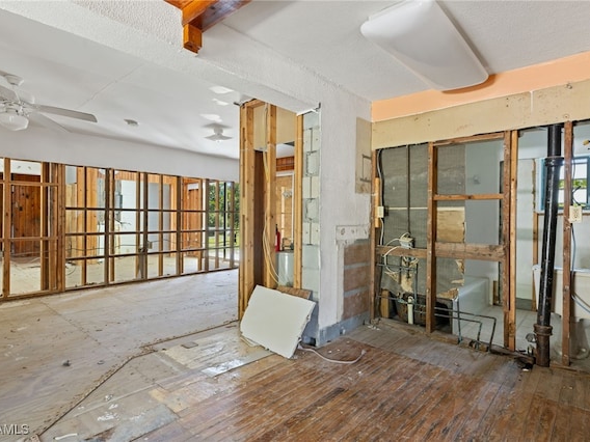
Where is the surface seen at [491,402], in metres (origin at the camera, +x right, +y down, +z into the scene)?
(1.34, 1.23, 2.25)

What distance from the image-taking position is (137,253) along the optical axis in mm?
6344

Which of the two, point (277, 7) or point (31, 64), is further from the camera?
point (31, 64)

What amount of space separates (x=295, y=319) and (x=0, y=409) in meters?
2.18

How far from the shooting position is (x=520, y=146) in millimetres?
4437

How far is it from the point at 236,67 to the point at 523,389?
312cm

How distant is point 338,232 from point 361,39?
1747 millimetres

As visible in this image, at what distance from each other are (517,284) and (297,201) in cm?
333

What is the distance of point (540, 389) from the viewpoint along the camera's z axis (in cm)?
242

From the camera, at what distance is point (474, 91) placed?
3.16 m

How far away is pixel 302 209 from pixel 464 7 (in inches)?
79.3

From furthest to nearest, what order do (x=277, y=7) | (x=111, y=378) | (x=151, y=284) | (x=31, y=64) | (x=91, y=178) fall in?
(x=91, y=178) > (x=151, y=284) > (x=31, y=64) > (x=111, y=378) > (x=277, y=7)

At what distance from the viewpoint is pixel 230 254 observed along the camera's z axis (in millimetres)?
8146

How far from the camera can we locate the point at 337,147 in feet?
11.0

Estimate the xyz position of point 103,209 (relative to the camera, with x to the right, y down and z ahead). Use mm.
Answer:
(-3398, -210, 5753)

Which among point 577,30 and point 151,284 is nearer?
point 577,30

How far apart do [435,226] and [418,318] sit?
108 centimetres

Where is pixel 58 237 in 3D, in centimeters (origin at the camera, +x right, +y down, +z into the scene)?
(-391, 27, 536)

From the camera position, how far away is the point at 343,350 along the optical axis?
3105 mm

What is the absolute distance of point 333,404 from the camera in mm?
2207

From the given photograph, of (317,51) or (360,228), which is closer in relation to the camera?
(317,51)

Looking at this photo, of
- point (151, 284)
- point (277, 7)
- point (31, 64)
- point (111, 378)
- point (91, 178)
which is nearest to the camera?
point (277, 7)

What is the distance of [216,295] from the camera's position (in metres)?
5.34
